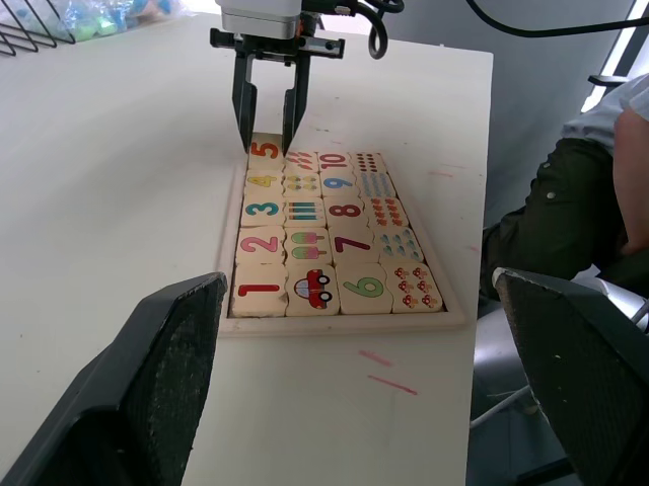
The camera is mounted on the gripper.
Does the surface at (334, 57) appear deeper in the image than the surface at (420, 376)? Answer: Yes.
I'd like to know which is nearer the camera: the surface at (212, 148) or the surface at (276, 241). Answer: The surface at (276, 241).
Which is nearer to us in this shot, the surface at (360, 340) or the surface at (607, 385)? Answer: The surface at (607, 385).
